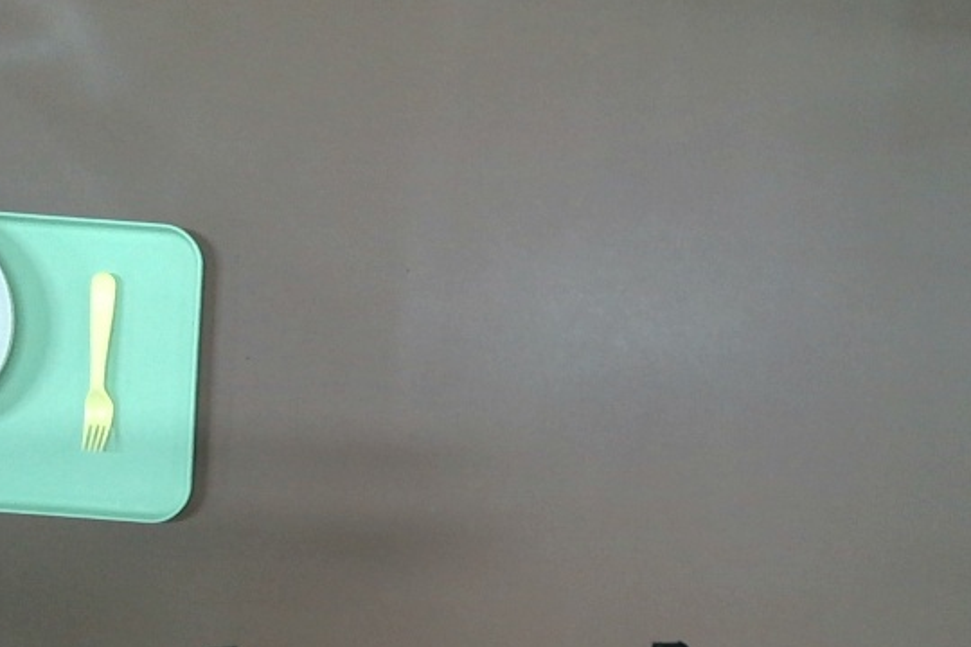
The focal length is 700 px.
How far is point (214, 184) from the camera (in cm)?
61.4
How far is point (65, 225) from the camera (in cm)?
61.2
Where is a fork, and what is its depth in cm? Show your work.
Location: (99, 363)
Opposite edges: (96, 450), (106, 273)
Size in the image = sqrt((106 - 96)^2 + (450 - 273)^2) = 177 px
Real size ≈ 15.9 cm
Distance = focal length * real size / size in the image = 700 * 15.9 / 177 = 62.9 cm
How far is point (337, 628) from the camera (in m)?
0.64
